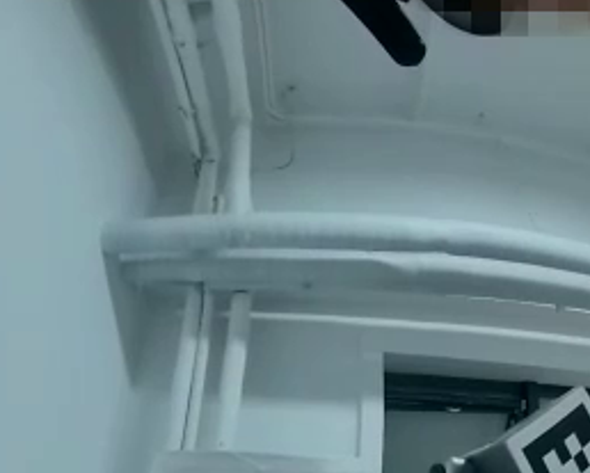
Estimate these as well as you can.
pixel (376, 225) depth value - 1.25 m
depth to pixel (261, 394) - 1.40 m
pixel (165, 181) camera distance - 1.97 m
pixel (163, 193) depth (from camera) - 1.91 m
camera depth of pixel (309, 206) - 1.79 m
